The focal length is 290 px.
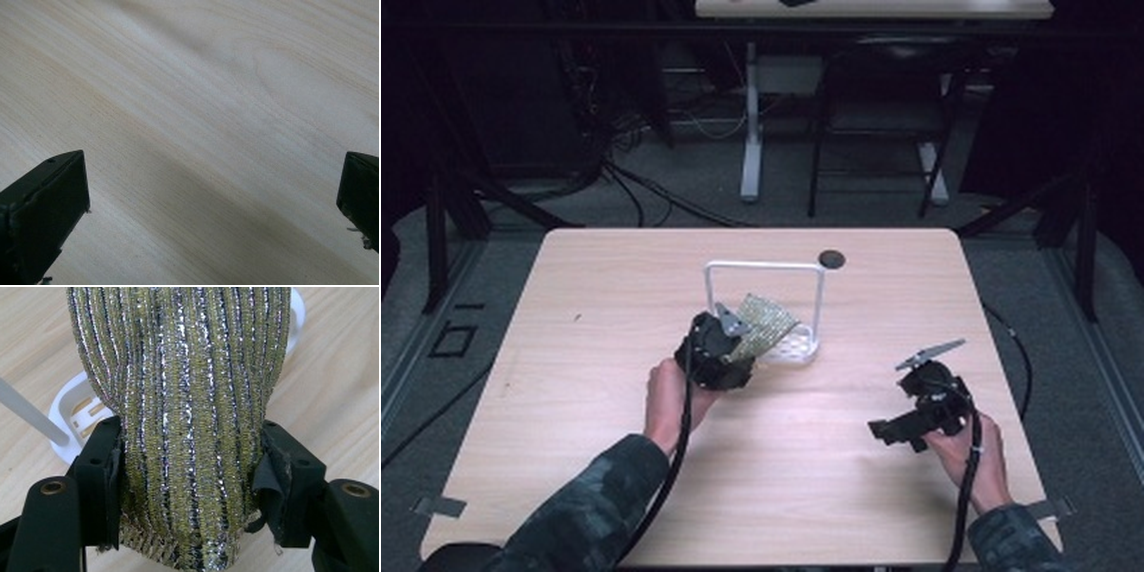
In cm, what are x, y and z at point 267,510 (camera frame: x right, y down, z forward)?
(2.2, 2.3, 8.5)

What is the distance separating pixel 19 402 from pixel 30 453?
0.079m

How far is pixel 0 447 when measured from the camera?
182 millimetres

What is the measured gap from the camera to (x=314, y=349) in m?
0.195

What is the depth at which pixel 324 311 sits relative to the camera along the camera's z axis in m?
0.207

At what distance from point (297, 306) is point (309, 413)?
2.45 inches

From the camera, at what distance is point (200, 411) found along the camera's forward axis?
7.7 centimetres

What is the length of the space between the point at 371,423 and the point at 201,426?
0.457 ft

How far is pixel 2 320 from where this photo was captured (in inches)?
8.99

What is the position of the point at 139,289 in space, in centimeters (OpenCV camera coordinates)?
(-1.3, -3.7, 7.5)

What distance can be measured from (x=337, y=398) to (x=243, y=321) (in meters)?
0.124

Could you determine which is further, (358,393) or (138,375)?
(358,393)

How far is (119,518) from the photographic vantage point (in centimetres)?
8.2

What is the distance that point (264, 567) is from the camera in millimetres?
149

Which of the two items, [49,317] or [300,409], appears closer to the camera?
[300,409]

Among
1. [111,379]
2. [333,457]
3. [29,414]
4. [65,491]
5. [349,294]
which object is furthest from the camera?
[349,294]

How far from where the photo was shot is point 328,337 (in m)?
0.198

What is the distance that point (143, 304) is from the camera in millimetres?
76

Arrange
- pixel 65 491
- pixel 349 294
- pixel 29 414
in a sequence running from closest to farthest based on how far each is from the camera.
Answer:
pixel 65 491, pixel 29 414, pixel 349 294

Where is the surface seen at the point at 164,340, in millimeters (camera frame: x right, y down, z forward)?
(-7, -23, 76)

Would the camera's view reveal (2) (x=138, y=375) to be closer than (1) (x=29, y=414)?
Yes

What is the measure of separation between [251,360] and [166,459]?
37 mm

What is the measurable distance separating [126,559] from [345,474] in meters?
0.125
